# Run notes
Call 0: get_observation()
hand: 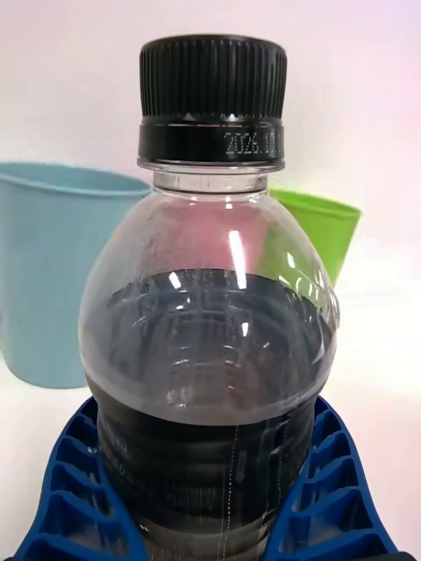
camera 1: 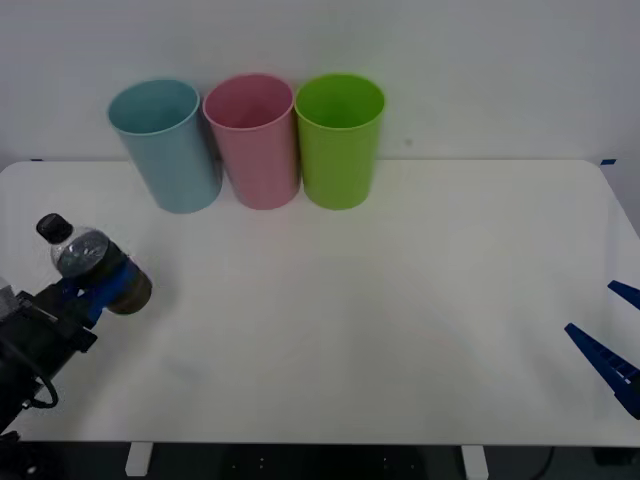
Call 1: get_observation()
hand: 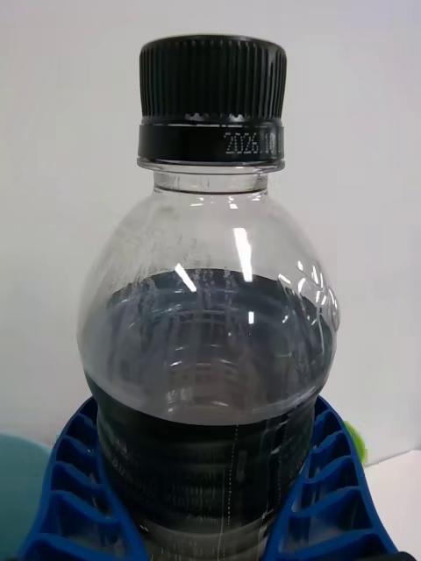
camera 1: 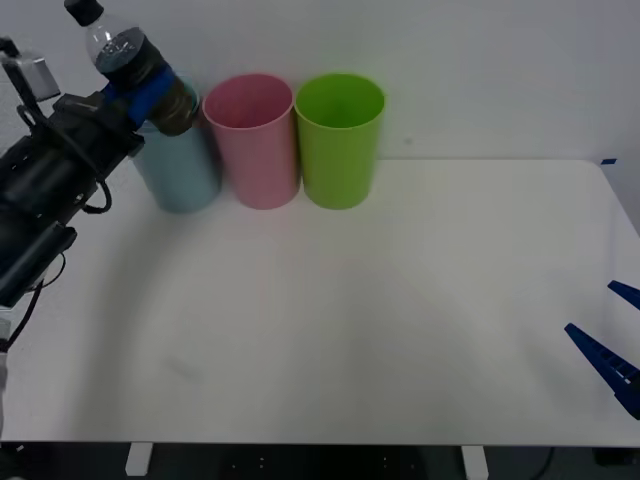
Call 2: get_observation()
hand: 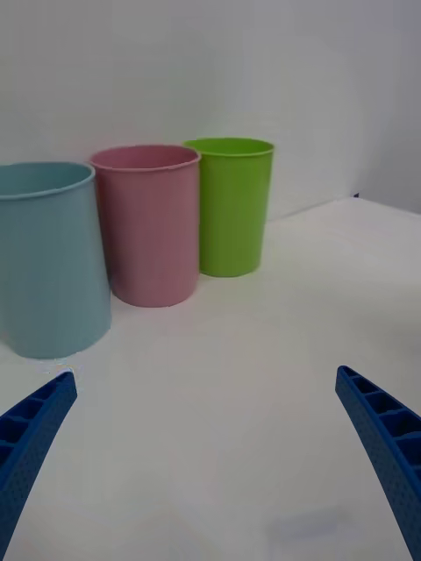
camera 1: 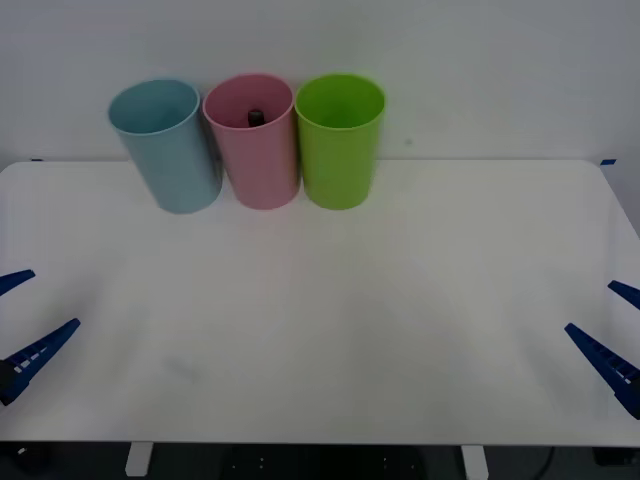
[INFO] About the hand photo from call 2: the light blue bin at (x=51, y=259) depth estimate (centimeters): 39.6
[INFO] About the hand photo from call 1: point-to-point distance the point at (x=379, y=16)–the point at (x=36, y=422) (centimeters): 59.2
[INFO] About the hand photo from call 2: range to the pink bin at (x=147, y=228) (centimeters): 48.4
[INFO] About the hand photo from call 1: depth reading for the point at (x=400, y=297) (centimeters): 60.3
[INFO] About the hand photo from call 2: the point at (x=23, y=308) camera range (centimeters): 41.4
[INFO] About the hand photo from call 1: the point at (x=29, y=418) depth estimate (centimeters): 33.4
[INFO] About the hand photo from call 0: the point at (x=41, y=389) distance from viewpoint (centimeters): 38.9
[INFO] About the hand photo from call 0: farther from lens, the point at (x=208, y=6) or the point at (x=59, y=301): point at (x=208, y=6)
